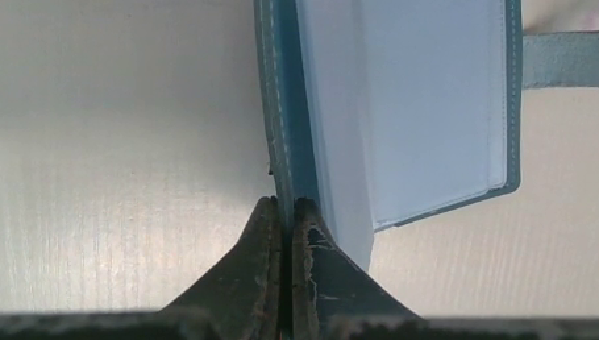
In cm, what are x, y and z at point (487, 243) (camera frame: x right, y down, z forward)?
(8.1, 3.1, 24.6)

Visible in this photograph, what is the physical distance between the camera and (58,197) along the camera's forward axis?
181 mm

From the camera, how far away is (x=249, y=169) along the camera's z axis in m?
0.199

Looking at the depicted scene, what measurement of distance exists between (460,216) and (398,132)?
0.054 m

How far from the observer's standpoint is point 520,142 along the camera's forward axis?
0.235 m

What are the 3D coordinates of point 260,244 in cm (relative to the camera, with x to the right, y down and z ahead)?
(-0.8, 1.4, 10.9)

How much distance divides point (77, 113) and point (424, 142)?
123mm

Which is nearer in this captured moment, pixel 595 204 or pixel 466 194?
pixel 466 194

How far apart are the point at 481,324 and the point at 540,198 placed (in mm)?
233

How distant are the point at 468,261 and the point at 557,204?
0.160 feet

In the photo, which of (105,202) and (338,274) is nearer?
(338,274)

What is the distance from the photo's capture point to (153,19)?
173mm

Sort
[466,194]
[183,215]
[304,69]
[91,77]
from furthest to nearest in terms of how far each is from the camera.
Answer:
[466,194] > [183,215] > [91,77] > [304,69]

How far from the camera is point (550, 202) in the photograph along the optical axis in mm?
251

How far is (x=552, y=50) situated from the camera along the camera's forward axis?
0.710ft

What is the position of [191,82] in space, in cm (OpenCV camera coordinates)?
(-3.5, -2.9, 18.3)

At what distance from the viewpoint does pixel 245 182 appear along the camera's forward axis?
7.89 inches

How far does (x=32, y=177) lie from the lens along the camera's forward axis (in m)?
0.176

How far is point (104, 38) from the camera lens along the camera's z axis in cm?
17.0

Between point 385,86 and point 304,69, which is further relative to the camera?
point 385,86

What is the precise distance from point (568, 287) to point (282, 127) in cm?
20.6

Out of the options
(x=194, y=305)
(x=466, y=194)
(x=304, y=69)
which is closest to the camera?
(x=194, y=305)

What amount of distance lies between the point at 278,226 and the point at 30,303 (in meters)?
0.113
